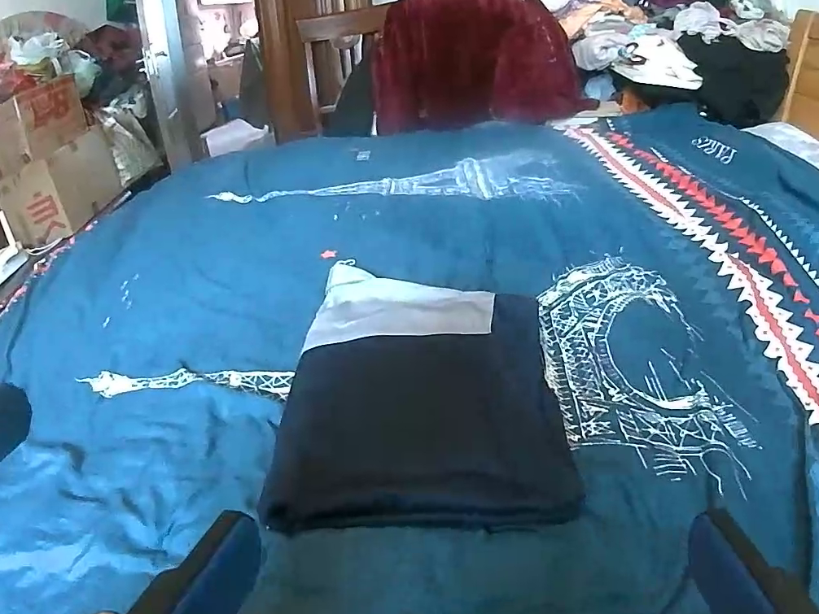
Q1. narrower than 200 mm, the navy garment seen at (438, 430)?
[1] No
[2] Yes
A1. [1]

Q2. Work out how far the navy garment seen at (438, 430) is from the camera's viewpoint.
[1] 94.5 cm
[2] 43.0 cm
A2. [2]

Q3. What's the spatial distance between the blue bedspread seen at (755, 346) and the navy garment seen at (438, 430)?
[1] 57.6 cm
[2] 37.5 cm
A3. [2]

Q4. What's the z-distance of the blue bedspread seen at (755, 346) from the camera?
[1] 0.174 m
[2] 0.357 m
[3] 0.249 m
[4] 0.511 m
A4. [4]

